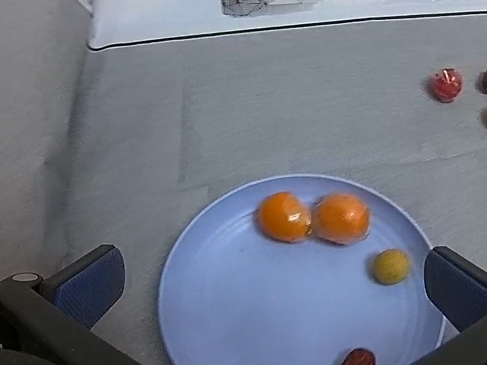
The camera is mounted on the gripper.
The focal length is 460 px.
Suppose a toss meant for the orange seen at x=282, y=215 hit the yellow-green round fruit seen at x=392, y=265 instead. Did it go wide to the right or left of the target, as seen by the camera?
[a] left
[b] right
b

If the robot was trying to centre the yellow-green round fruit seen at x=392, y=265, did its aim overshoot to the right?
[a] no
[b] yes
a

